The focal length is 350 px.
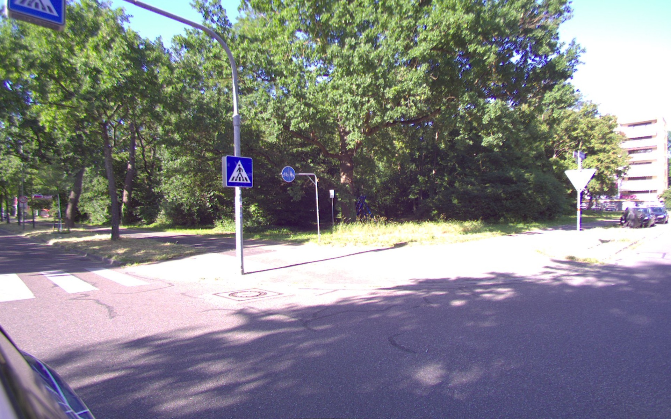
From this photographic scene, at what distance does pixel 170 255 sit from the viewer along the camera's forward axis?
12180 millimetres

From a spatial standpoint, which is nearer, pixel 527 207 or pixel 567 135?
pixel 527 207

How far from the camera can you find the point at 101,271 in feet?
31.6

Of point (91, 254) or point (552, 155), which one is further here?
point (552, 155)

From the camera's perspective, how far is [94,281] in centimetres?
817

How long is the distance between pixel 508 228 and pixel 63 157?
1264 inches

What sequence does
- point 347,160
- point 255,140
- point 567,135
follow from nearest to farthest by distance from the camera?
point 255,140, point 347,160, point 567,135

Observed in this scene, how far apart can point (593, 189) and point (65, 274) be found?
137 feet

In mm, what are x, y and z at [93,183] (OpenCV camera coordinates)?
(-24244, -2471, 35646)

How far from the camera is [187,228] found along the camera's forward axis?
2785 cm

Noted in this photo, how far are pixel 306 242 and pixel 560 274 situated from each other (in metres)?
9.54

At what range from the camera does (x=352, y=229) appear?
760 inches

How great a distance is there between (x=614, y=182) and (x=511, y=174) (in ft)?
57.5

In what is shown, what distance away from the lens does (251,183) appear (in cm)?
894

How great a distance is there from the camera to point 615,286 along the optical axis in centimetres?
688

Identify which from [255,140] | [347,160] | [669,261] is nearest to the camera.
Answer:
[669,261]

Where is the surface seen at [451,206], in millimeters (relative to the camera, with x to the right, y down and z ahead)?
(9337, -165, 26797)

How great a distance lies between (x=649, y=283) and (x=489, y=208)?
20.3 meters

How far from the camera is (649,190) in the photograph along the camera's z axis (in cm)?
7331

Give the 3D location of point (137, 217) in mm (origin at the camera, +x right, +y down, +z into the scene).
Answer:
(-21464, 989, 38835)

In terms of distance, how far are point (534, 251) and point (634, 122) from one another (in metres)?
88.1

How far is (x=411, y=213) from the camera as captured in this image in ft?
144

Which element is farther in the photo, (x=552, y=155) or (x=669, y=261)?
(x=552, y=155)
